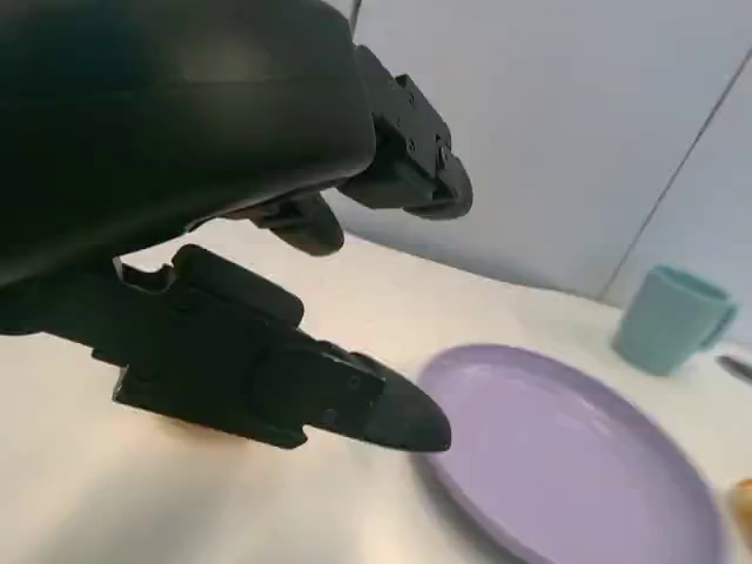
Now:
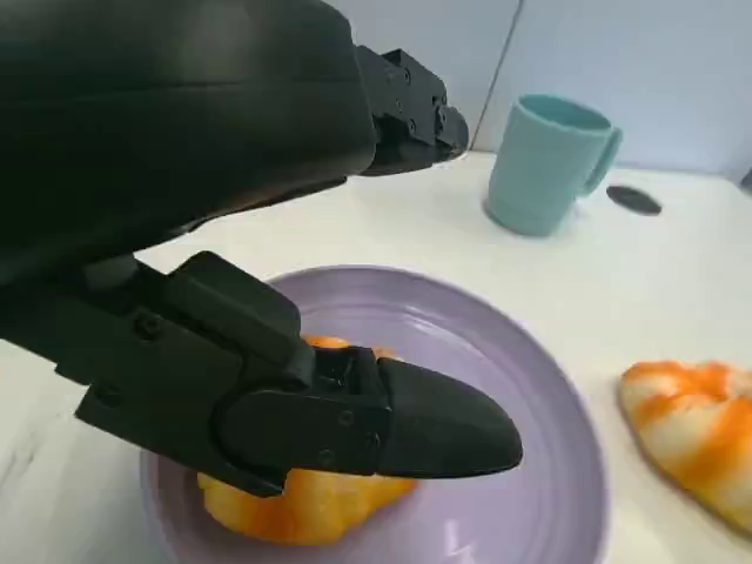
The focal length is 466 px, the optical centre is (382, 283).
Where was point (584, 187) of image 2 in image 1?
[700, 345]
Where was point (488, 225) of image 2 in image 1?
[615, 357]
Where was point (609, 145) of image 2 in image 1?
[726, 315]
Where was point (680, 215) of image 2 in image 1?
out of view
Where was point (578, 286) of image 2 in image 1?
[691, 417]
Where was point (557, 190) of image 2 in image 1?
[680, 340]
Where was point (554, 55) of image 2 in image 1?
[681, 245]
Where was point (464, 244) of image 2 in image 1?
[598, 365]
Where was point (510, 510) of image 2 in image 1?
[646, 537]
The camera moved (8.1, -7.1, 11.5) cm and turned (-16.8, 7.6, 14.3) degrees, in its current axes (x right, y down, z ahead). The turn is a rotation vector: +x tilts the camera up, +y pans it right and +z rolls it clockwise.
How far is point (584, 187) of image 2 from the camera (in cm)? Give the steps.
Same point in image 1: (700, 345)
Lens distortion: small
Without the rotation = (700, 345) rotated by (16.8, -7.6, -14.3) degrees = (612, 139)
Shift in y = 139 − 187 = -48 px
Pixels from centre = 139 − 283 = -144 px
Depth = (focal length × move down − pixels from centre × move ahead) ÷ shift = (466 × (-7.1) − (-144) × 11.5) ÷ (-48) = (-3308.6 − (-1656)) ÷ (-48) = -1652.6 ÷ (-48) = 34.4 cm
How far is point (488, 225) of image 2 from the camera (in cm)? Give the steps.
Same point in image 1: (615, 357)
Lens distortion: small
Without the rotation = (615, 357) rotated by (16.8, -7.6, -14.3) degrees = (539, 170)
Shift in y = 170 − 225 = -55 px
Pixels from centre = 170 − 283 = -113 px
Depth = (focal length × move down − pixels from centre × move ahead) ÷ shift = (466 × (-7.1) − (-113) × 11.5) ÷ (-55) = (-3308.6 − (-1299.5)) ÷ (-55) = -2009.1 ÷ (-55) = 36.5 cm
